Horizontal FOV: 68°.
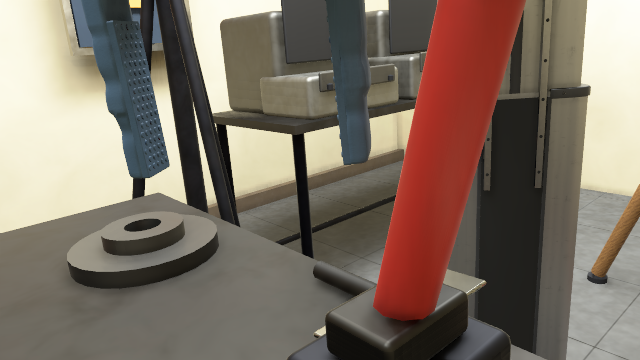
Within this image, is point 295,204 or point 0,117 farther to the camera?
point 295,204

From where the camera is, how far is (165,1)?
1.243m

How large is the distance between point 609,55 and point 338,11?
302.9 cm

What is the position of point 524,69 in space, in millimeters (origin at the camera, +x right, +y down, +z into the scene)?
(325, -175, 750)

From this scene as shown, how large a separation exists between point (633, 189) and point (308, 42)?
2168mm

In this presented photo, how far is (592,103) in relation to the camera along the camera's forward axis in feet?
9.158

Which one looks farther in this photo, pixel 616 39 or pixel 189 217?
pixel 616 39

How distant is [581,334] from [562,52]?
1175mm

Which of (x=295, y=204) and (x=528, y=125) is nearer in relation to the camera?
(x=528, y=125)

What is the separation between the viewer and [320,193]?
126.90 inches

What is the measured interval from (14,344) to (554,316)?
0.844m

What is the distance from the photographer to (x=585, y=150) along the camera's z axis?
2881mm

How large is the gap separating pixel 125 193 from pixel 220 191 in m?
1.472

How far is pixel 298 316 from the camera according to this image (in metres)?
0.343

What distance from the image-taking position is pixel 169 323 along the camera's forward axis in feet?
1.135

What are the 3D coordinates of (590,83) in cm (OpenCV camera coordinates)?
(158.8, -56.6, 277.5)

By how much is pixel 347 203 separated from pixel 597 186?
1523mm

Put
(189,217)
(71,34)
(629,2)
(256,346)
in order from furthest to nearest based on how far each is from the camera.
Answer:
(629,2) > (71,34) > (189,217) > (256,346)

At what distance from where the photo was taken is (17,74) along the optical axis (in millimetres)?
2121

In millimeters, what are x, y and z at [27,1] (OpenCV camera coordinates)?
(-1301, -794, 2103)

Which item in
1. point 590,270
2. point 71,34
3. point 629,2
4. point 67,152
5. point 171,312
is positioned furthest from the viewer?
point 629,2

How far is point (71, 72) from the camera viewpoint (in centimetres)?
226.4

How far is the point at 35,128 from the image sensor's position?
2202mm
